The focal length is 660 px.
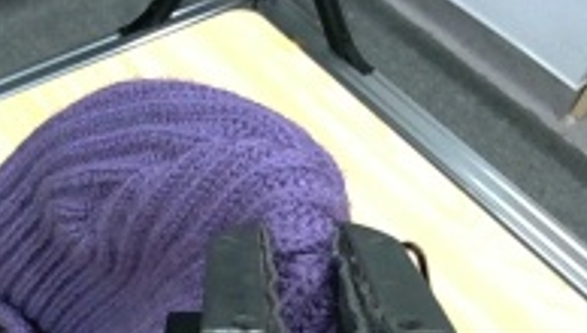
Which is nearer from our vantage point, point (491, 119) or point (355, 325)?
point (355, 325)

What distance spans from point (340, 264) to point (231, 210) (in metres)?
0.03

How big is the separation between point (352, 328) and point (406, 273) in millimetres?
10

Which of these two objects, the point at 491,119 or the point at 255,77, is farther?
the point at 491,119

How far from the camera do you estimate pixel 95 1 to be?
1.56 m

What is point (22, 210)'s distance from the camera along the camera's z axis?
182mm

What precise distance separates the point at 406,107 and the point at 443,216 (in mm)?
972

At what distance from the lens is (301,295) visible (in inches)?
3.91

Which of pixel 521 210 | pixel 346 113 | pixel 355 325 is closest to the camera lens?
pixel 355 325

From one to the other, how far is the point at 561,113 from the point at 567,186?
200mm

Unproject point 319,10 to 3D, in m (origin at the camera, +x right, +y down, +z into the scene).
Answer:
(0.052, -0.334, 1.476)

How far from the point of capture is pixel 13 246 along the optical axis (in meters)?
0.19

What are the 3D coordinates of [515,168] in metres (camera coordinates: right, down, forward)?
(0.444, 0.007, 1.365)

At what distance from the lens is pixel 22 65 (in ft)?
4.57

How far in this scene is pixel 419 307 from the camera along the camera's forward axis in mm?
80

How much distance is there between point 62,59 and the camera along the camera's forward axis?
4.641 ft

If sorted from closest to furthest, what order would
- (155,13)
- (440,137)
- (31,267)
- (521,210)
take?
1. (31,267)
2. (521,210)
3. (440,137)
4. (155,13)

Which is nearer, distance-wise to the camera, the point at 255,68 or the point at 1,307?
the point at 1,307

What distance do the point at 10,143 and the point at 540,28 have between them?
1235 millimetres

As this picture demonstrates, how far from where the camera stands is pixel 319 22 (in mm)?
1592

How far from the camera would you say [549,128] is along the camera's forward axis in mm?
1448

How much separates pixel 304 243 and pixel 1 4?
1.61 metres

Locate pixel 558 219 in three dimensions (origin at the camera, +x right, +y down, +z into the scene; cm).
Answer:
(50.0, 10.4, 128.3)
